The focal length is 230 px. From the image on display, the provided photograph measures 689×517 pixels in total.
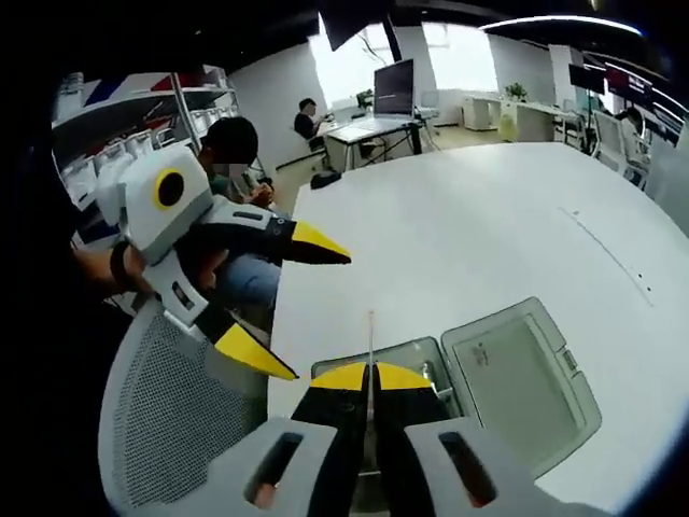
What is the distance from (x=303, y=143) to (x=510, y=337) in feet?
15.501

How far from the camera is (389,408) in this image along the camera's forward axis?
0.066 metres

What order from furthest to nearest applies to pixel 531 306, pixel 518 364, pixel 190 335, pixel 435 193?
pixel 435 193
pixel 531 306
pixel 518 364
pixel 190 335

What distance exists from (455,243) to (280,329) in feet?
0.955

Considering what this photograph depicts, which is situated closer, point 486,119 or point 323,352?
point 323,352

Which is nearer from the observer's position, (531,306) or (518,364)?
(518,364)

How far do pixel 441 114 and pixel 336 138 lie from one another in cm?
430.2

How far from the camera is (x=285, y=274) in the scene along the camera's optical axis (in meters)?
0.382

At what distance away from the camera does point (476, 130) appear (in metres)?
3.615

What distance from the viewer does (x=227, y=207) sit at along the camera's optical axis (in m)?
0.164

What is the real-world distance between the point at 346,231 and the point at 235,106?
359.9 cm

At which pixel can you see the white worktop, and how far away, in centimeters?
(483, 237), 33.1 centimeters

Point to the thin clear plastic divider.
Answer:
(370,350)

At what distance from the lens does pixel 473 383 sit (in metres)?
0.155

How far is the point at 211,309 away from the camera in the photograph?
11.7 centimetres

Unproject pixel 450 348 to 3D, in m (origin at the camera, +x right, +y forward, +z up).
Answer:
(0.079, 0.183, -0.076)

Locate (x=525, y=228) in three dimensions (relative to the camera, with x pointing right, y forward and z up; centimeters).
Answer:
(28.4, 32.0, 6.0)

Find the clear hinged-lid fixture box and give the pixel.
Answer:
[517, 372]

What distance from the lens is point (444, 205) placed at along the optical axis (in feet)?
1.403

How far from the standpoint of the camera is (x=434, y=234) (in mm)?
367
